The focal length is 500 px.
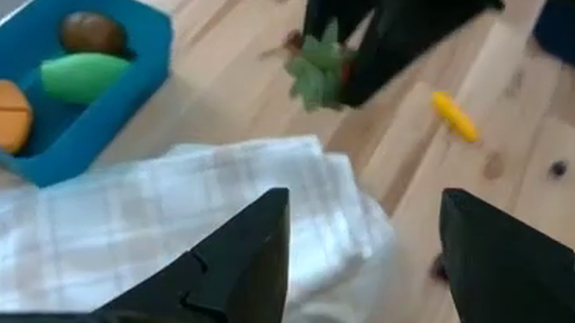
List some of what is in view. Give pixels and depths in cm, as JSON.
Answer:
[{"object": "brown kiwi", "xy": [95, 31], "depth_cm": 48.4}, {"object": "orange carrot", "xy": [0, 114], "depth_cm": 44.3}]

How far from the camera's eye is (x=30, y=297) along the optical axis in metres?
0.374

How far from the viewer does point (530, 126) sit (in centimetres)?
51.2

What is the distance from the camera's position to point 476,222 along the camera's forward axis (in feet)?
0.282

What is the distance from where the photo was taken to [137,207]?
16.29 inches

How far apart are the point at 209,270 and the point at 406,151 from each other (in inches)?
17.28

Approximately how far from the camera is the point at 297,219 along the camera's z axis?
1.396 ft

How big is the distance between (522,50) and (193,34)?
0.380 metres

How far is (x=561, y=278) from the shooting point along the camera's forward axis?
0.065 m

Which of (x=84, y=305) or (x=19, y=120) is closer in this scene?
(x=84, y=305)

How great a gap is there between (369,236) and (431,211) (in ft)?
0.269

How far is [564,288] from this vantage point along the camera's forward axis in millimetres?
63

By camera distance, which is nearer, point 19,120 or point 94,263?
point 94,263

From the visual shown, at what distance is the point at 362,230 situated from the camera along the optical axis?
413mm

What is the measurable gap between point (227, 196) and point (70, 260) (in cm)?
12.4

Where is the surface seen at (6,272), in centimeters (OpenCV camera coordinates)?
(-20.2, 8.0, 38.5)

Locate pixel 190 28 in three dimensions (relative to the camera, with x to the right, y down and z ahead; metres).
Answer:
(-0.105, -0.146, 0.553)

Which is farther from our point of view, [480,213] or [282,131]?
[282,131]
